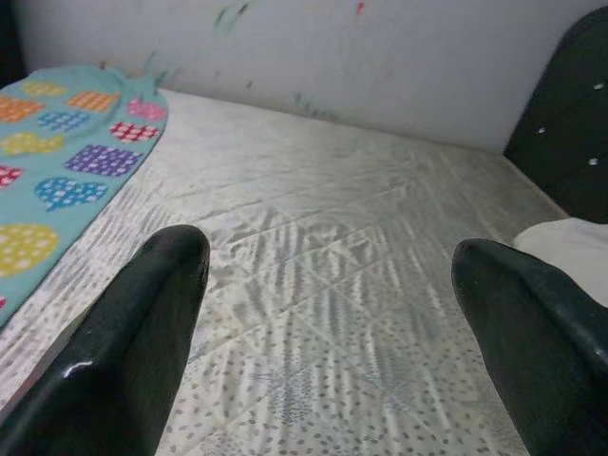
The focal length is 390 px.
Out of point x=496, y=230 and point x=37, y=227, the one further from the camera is point x=496, y=230.
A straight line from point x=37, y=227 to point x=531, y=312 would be 75 cm long.
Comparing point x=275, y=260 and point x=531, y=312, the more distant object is point x=275, y=260.
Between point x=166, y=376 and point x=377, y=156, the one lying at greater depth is point x=377, y=156.
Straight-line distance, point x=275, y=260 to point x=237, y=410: 29 cm.
